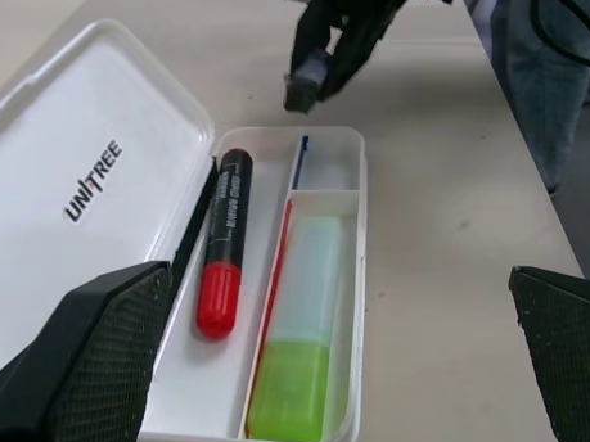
the spot at pixel (332, 318) depth: 21 centimeters
depth reading for the spot at pixel (215, 260): 22 centimeters
measured depth of the spot at pixel (41, 246): 19 centimeters
distance the spot at pixel (411, 221) to the spot at pixel (176, 145): 13 centimeters
depth at the spot at pixel (176, 145): 28 centimeters
foreground pick, the spot at pixel (411, 221) vs the spot at pixel (129, 387): the spot at pixel (129, 387)
